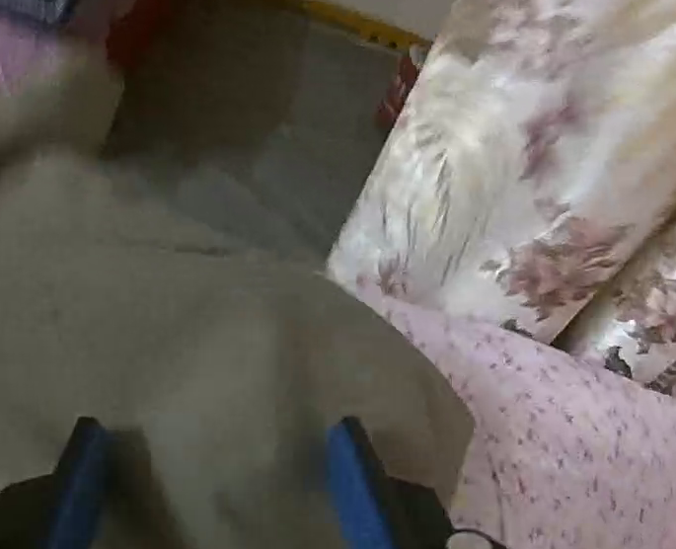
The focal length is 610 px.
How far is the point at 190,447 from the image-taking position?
0.122 metres

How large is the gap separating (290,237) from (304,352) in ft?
4.093

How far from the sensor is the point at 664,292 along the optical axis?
279 mm

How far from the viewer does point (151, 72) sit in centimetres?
161.4

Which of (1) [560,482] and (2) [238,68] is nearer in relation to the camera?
(1) [560,482]

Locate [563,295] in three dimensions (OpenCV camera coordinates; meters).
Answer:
(0.106, 0.010, 0.269)

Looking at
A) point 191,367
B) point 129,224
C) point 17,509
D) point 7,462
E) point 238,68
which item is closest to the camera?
point 17,509

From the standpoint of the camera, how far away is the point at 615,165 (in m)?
0.222

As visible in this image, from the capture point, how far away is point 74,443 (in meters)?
0.098

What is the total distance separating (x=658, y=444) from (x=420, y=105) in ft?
0.721

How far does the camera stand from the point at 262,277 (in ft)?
0.516

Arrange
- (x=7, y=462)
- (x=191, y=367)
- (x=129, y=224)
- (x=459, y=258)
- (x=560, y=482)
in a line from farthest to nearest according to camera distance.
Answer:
(x=459, y=258) → (x=560, y=482) → (x=129, y=224) → (x=191, y=367) → (x=7, y=462)

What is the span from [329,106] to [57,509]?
184.3 centimetres

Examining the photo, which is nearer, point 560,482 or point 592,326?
point 560,482

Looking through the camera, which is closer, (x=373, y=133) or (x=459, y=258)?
(x=459, y=258)

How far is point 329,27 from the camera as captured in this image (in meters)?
2.260

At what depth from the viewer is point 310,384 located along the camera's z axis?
0.460 feet

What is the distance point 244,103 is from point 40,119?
1.544 m

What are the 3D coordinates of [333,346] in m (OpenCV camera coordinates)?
(-0.001, 0.018, 0.152)

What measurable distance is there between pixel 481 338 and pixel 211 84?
157.8 cm

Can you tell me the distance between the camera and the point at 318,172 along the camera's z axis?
158.9 cm

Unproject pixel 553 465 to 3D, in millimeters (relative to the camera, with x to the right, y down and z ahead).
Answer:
(95, 80, 240)
